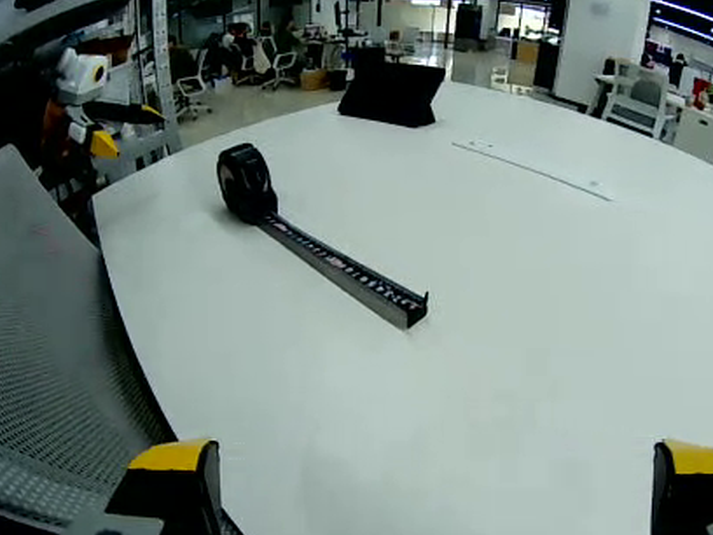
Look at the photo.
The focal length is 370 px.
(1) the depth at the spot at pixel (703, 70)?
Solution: 323.9 centimetres.
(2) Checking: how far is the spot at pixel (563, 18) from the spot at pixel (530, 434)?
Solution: 611.8 centimetres.
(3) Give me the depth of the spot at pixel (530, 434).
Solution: 20.9 centimetres.
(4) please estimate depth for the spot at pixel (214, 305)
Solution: 33.6 centimetres.
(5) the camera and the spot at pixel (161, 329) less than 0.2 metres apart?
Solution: No.
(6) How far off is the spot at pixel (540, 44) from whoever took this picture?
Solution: 455.7 centimetres.
